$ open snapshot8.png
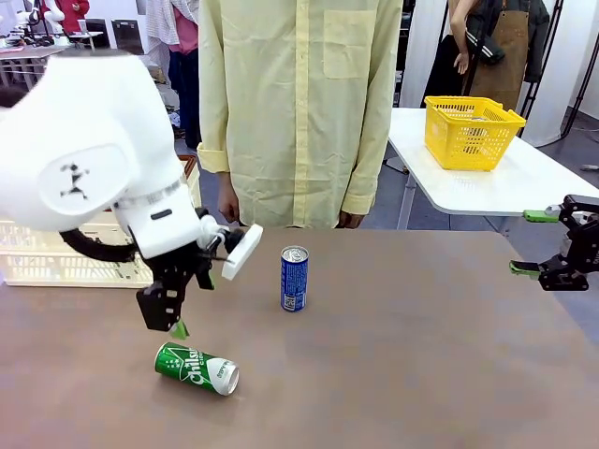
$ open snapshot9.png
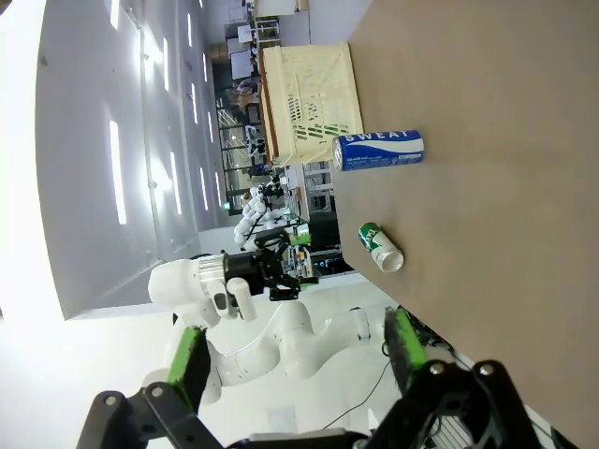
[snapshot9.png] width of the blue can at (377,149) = 49 millimetres
